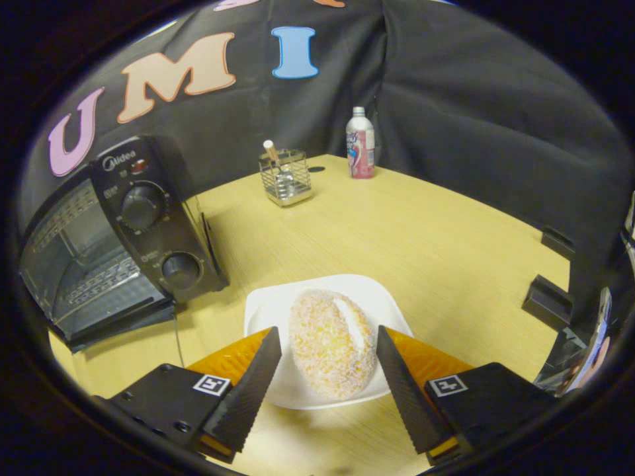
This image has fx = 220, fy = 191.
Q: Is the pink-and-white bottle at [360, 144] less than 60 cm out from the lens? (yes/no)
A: Yes.
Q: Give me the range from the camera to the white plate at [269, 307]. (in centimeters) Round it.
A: About 19 cm.
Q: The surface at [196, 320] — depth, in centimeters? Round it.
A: About 19 cm.
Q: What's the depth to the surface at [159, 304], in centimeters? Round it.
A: About 17 cm.
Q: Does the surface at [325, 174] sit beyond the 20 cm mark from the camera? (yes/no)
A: Yes.
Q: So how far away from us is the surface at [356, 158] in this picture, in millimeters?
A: About 433 mm.
